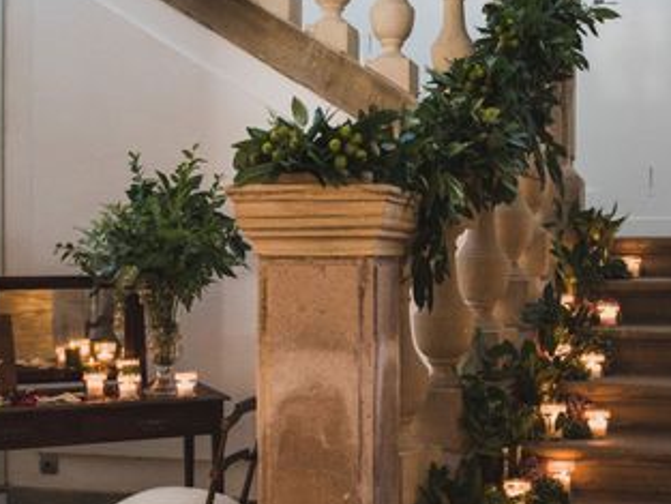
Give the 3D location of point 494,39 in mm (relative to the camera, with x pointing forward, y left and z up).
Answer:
(3558, -530, 708)

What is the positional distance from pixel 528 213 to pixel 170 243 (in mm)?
1358

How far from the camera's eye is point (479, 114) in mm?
3091

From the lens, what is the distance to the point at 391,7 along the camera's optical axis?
14.6 ft

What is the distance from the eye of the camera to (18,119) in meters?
5.02

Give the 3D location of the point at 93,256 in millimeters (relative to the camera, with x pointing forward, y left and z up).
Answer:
(4267, 939, -18)

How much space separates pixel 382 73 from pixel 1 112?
1.81m

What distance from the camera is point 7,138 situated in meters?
5.03

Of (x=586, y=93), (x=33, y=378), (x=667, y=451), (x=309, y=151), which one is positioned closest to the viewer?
(x=309, y=151)

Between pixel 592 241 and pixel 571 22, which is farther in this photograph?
pixel 592 241

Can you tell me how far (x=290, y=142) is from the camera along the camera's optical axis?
2687mm

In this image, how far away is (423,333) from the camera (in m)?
3.30

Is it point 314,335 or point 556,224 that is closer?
point 314,335

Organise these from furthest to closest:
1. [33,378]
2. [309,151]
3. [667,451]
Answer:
[33,378], [667,451], [309,151]

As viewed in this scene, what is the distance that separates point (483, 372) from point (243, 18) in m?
2.01

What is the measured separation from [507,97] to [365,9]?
3.40 meters

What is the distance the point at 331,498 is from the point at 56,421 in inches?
60.9

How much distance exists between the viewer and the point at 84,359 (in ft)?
14.4

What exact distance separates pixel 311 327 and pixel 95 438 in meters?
1.55

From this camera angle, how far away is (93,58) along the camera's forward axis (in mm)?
4918

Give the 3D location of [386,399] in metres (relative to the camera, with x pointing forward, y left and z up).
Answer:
(2.81, -0.14, -0.39)

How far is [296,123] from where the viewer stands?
2759 millimetres
